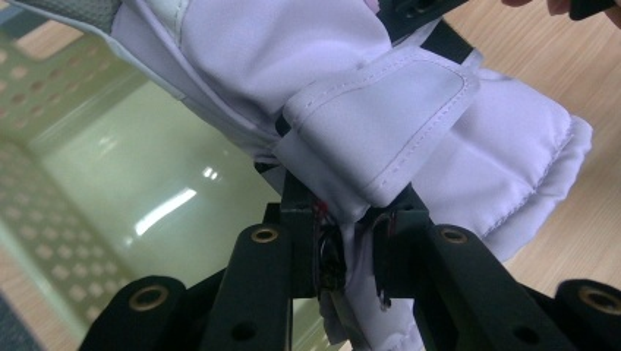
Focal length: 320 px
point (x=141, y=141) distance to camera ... 10.3in
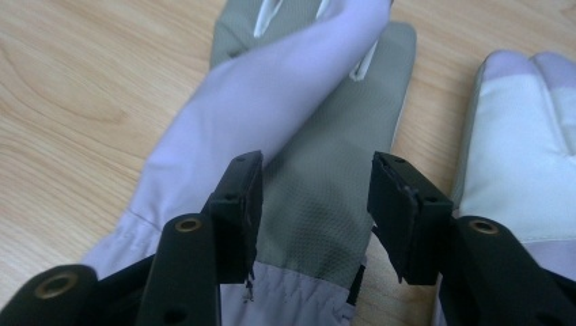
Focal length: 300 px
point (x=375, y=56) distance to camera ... 6.4in
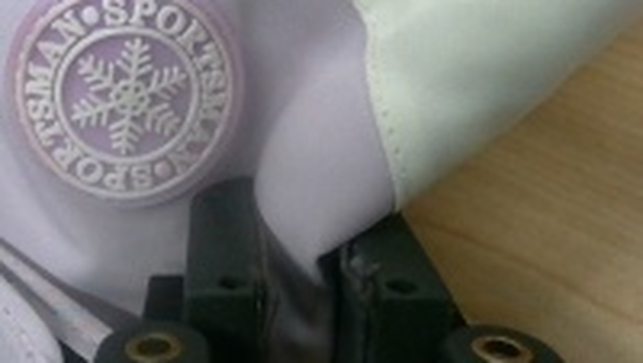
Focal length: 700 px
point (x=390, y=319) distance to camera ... 3.0in
